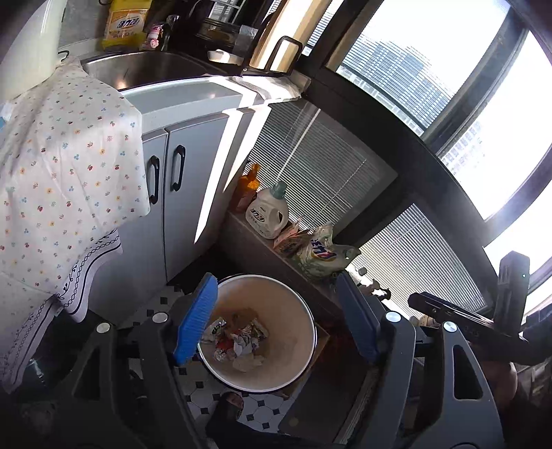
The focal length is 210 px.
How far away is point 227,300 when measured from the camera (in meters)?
0.465

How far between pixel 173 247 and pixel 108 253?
33.6 cm

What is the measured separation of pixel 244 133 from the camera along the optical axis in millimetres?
529

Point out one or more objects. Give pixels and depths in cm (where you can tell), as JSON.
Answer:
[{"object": "grey cupboard", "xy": [193, 193], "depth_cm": 54.3}, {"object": "black-and-white tiled floor", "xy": [262, 410]}, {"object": "floral cloth", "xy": [69, 166]}]

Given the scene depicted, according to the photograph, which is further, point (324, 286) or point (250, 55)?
point (324, 286)

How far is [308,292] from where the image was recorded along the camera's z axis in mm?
898

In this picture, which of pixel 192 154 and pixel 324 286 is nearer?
pixel 192 154

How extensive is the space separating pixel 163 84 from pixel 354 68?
53.4 cm

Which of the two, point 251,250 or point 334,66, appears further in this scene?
point 251,250

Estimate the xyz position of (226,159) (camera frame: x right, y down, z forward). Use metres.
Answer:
(-0.135, -0.171, 0.563)

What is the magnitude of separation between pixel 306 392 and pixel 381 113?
1266mm

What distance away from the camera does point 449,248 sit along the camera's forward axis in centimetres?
58.7

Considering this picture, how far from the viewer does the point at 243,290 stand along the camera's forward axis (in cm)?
44.9

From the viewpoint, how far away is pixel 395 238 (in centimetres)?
69.9

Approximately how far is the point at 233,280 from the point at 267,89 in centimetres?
44.5

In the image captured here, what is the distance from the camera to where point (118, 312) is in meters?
0.588

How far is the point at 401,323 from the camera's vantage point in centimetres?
6.8

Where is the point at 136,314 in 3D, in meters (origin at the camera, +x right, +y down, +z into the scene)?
(-0.656, 0.440, 0.775)
